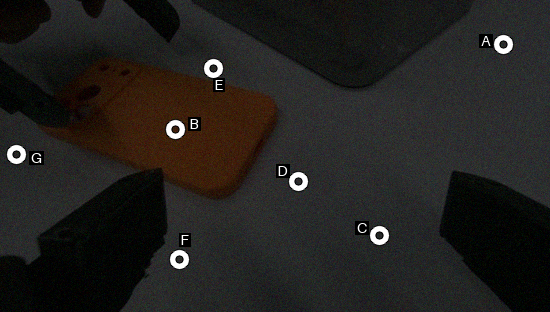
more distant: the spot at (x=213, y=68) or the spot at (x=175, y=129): spot at (x=213, y=68)
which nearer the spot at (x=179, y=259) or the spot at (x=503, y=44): spot at (x=179, y=259)
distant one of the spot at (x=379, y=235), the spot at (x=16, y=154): spot at (x=16, y=154)
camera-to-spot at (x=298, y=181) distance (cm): 15.4
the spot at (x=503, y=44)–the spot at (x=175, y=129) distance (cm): 24.4
